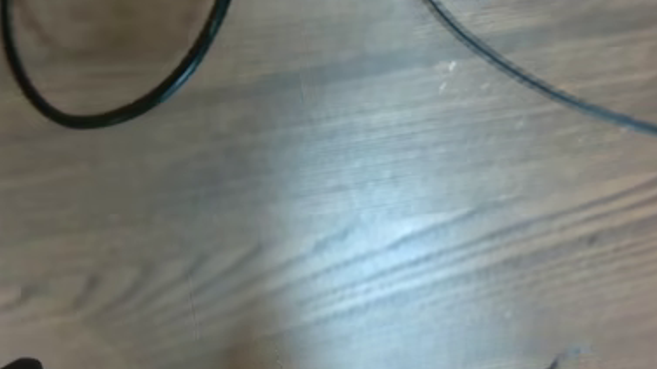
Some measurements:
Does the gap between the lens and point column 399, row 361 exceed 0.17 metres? yes
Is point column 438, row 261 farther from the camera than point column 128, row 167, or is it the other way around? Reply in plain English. Looks like point column 438, row 261.
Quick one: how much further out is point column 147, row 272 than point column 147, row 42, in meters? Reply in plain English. That's about 0.059 metres.
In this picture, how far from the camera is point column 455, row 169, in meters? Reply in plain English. Roughly 0.294 metres from the viewpoint.
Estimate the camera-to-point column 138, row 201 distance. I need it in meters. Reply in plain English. Approximately 0.287 metres.
